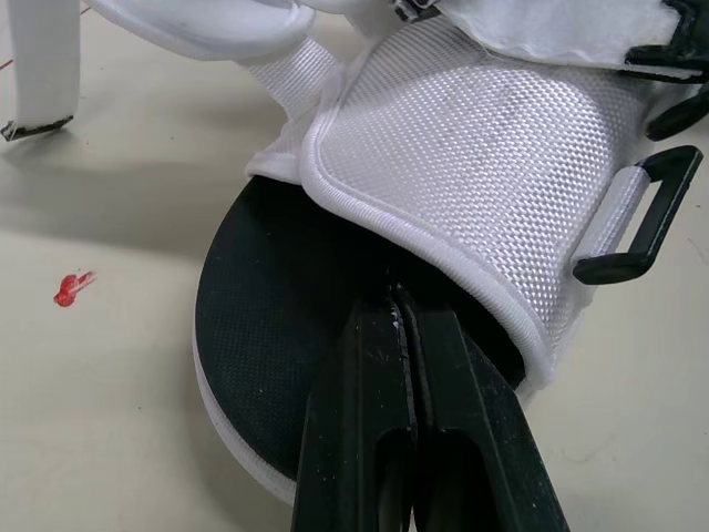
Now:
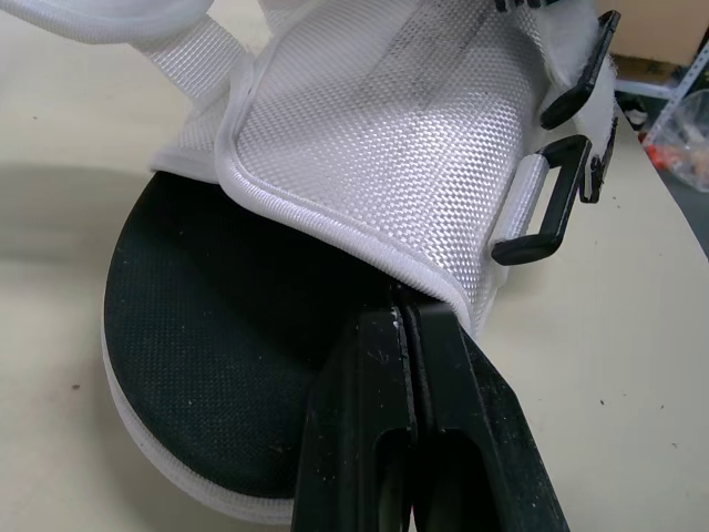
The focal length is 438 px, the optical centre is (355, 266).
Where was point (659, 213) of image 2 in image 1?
out of view
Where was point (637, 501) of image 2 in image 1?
out of view
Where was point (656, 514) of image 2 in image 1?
out of view
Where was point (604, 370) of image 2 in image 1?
out of view
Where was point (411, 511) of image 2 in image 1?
on the gripper
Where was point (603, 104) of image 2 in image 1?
out of view
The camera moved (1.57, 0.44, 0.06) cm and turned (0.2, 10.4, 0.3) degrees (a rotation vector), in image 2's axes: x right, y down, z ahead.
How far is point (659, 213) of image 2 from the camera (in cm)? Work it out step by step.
Match in image 1: out of view, so can't triangulate
Estimated depth ≈ 16.5 cm
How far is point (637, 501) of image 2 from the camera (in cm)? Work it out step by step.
Match in image 1: out of view, so can't triangulate
Estimated depth ≈ 9.7 cm
